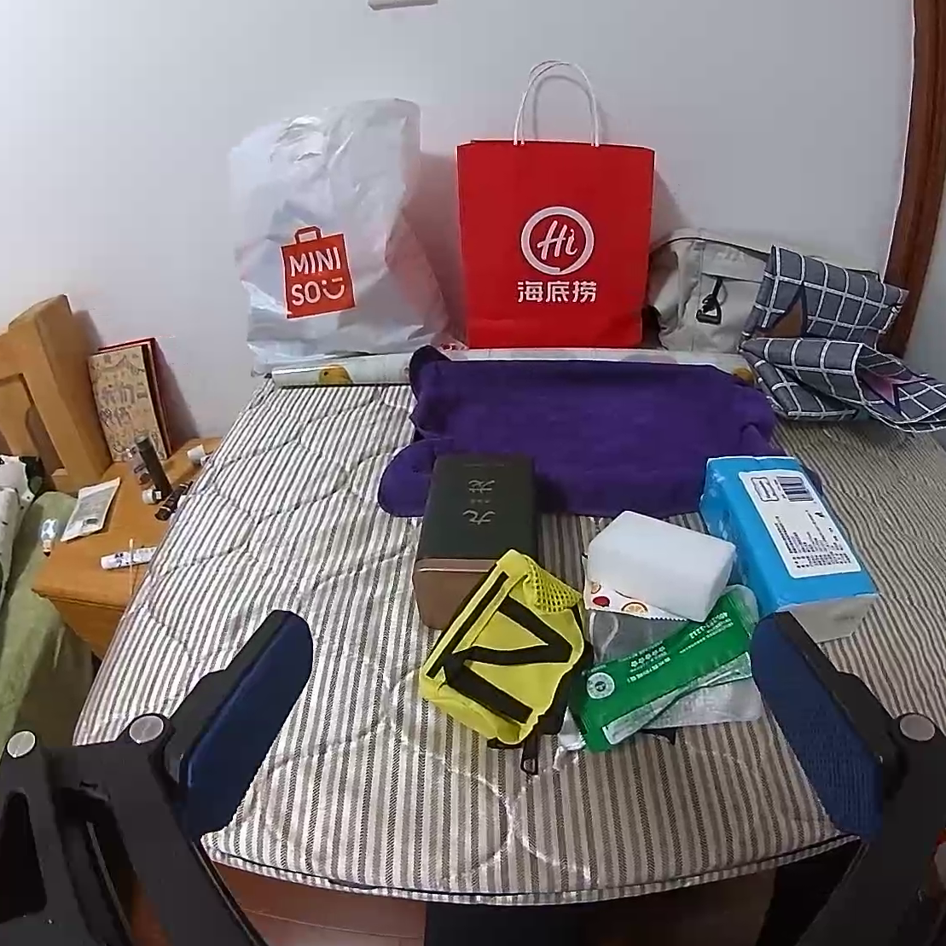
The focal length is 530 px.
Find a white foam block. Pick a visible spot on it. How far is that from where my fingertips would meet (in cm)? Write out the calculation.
Where the fingertips would meet: pixel (532, 602), depth: about 13.1 cm
White foam block: pixel (662, 564), depth: about 29.1 cm
Ahead = object depth - fingertip depth = 29.1 - 13.1 = 16.0 cm
Right of the fingertips: about 7.4 cm
Down from the fingertips: about 2.1 cm
Distance = sqrt(ahead^2 + right^2 + down^2) = sqrt(16.0^2 + 7.4^2 + 2.1^2) = 17.8 cm
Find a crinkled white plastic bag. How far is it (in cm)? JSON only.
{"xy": [335, 271], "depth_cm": 53.0}
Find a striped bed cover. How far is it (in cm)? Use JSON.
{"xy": [373, 795], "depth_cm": 25.5}
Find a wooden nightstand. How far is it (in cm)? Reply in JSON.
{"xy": [103, 602], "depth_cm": 53.0}
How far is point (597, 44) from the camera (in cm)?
51.9
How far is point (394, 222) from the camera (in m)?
0.520
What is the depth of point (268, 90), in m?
0.510
